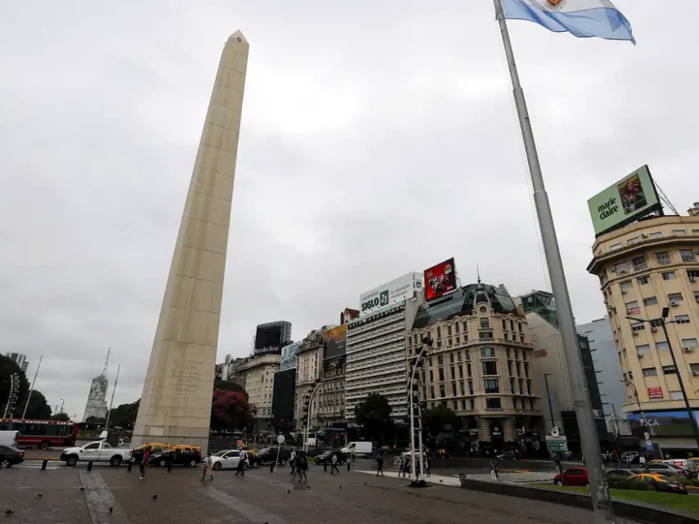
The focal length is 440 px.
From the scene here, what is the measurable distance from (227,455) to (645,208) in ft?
176

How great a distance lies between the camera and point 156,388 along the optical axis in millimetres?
27623

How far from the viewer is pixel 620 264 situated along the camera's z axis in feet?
182

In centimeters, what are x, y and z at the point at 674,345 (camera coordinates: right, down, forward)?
(3537, 912, 4854)

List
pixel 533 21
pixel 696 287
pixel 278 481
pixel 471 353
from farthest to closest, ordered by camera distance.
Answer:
pixel 471 353 → pixel 696 287 → pixel 278 481 → pixel 533 21

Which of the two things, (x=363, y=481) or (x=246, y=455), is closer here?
(x=363, y=481)

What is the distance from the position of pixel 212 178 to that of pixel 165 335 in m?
12.1

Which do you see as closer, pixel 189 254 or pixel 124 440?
pixel 189 254

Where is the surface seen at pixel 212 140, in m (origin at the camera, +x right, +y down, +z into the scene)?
(-10.59, -9.39, 33.58)

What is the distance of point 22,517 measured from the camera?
10910 mm

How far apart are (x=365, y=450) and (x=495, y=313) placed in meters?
34.7

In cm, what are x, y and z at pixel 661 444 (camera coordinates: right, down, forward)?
(3270, 1915, 4661)

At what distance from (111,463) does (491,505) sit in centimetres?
2479

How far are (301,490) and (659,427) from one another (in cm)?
4404

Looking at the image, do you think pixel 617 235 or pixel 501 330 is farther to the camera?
pixel 501 330

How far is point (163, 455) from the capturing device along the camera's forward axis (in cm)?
2780

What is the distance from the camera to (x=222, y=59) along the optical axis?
119 feet

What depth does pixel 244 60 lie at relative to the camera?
3731 centimetres

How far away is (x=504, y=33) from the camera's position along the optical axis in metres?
9.19

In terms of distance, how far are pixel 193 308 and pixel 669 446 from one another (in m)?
49.3

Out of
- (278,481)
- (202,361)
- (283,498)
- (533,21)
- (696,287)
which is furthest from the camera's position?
(696,287)

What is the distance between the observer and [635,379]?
165ft

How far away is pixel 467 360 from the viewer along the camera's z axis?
76278 millimetres
